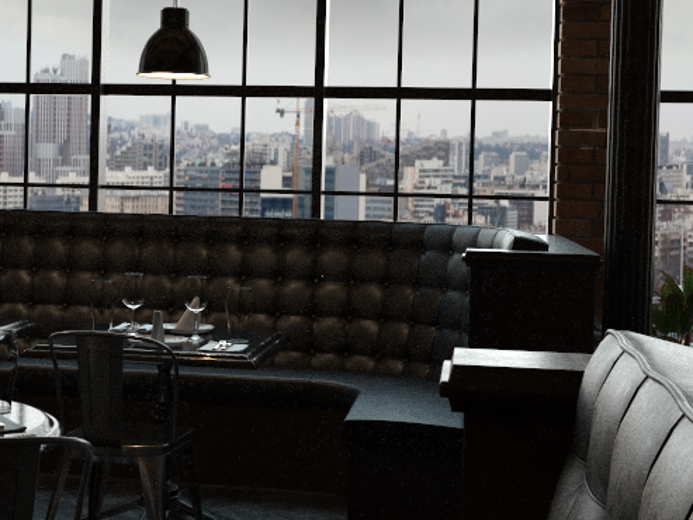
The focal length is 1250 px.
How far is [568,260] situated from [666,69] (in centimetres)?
246

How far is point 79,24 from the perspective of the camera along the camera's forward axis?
6.76 meters

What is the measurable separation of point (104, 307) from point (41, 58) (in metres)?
2.40

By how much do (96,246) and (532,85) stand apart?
2399mm

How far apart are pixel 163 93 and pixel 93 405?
2879 mm

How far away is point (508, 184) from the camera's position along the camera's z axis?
658 cm

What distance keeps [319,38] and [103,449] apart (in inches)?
119

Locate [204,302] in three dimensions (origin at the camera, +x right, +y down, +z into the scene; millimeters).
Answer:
(-550, 166, 4806)

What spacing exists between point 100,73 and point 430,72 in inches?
70.2

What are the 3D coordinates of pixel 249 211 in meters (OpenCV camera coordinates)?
(-0.53, -0.26, 6.72)

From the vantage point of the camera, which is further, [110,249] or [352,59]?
[352,59]

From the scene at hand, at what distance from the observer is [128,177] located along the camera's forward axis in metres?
6.78

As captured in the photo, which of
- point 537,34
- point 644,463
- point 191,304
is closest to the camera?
point 644,463

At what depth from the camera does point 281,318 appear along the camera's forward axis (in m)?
6.09

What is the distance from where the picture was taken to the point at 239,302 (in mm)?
4773

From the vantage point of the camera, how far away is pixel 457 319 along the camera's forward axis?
564 cm

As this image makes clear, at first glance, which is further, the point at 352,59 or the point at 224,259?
the point at 352,59

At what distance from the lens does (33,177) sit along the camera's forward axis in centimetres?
684

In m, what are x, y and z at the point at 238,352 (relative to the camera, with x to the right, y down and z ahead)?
(-0.39, 0.33, 4.51)

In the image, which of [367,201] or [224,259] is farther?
[367,201]

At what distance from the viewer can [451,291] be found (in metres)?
5.72

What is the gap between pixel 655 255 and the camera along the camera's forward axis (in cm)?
653

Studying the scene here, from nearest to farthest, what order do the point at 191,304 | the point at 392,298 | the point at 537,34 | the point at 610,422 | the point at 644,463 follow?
the point at 644,463 → the point at 610,422 → the point at 191,304 → the point at 392,298 → the point at 537,34
